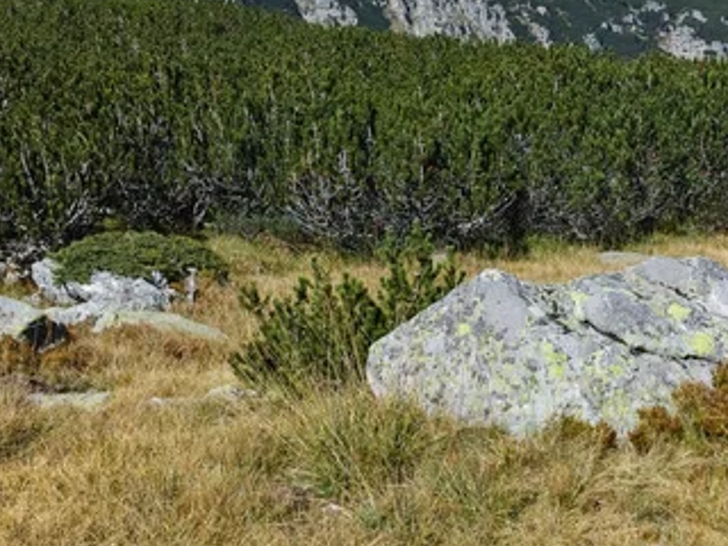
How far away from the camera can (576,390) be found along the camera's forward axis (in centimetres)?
515

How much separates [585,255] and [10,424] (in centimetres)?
1160

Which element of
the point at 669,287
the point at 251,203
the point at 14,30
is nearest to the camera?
the point at 669,287

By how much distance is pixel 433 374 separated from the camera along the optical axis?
5.41 metres

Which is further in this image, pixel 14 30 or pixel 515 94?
pixel 14 30

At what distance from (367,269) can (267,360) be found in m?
7.31

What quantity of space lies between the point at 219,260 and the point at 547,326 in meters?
8.42

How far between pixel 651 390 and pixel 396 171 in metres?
9.38

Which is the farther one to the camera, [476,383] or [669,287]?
[669,287]

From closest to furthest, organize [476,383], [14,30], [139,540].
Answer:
[139,540] < [476,383] < [14,30]

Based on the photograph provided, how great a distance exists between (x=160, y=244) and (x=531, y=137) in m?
8.14

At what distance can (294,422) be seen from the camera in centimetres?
504

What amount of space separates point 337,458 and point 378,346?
1.46 m

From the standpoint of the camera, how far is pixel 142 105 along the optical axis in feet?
54.6

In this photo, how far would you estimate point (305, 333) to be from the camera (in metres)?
6.21

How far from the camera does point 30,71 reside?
18755mm

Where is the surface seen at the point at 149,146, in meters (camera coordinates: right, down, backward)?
(-4.70, -2.79, -16.31)

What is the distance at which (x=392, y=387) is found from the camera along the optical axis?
5496 mm

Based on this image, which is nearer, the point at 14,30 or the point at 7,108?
the point at 7,108

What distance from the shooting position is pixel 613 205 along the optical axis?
15615 millimetres

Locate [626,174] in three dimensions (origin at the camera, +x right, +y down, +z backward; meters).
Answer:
(5.96, -2.25, -16.35)

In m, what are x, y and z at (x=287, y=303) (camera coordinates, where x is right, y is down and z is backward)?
(-0.64, 0.26, -6.33)

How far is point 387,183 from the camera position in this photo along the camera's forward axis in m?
14.2
